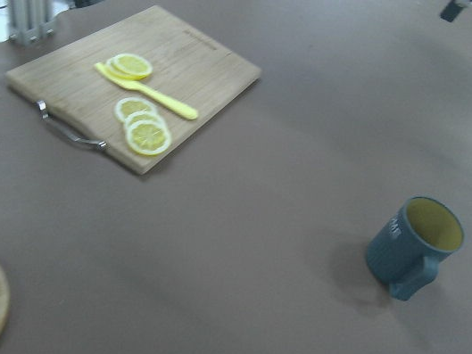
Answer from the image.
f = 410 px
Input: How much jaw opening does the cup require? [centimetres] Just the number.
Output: 7.8
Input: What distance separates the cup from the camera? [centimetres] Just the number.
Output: 49.0
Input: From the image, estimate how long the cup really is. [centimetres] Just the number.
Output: 12.2
